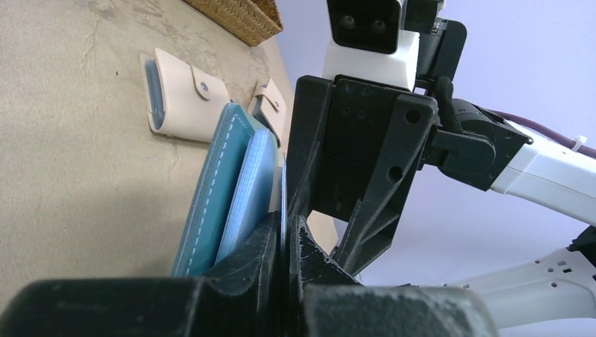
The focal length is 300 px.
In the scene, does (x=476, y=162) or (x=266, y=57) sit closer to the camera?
(x=476, y=162)

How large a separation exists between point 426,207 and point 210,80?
21.31 inches

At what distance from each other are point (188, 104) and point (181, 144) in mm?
40

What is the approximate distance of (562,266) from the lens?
13.23 inches

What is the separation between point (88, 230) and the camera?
0.187m

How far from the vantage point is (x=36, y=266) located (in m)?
0.157

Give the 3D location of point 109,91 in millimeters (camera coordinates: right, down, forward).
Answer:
(-147, -60, 231)

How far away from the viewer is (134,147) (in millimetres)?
238

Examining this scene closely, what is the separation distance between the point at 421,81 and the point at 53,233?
10.75 inches

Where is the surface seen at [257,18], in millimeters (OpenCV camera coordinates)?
(-66, -225, 448)

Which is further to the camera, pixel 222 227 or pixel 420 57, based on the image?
pixel 420 57

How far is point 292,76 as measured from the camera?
2.375 feet

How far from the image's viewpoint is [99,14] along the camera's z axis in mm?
243

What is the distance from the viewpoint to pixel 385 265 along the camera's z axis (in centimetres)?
71.7

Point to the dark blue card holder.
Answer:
(211, 196)

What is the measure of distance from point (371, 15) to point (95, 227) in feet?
0.688

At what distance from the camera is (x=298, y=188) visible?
178 millimetres

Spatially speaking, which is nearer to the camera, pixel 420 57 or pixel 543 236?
pixel 420 57
